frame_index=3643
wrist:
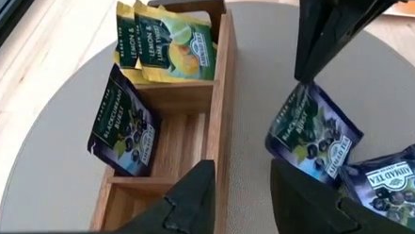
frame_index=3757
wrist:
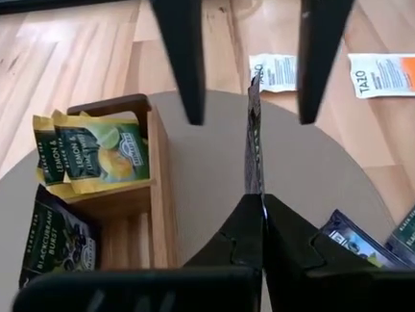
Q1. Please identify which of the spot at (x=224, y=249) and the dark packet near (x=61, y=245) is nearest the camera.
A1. the spot at (x=224, y=249)

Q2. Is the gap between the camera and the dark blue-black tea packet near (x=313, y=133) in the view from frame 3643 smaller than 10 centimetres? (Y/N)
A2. N

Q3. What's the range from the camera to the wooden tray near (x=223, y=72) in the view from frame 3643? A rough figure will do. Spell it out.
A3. twenty-four centimetres

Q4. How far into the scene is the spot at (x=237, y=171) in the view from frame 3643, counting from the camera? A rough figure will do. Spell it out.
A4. twenty-four centimetres

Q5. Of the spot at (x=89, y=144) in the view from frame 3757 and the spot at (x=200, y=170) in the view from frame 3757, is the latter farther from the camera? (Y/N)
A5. Y

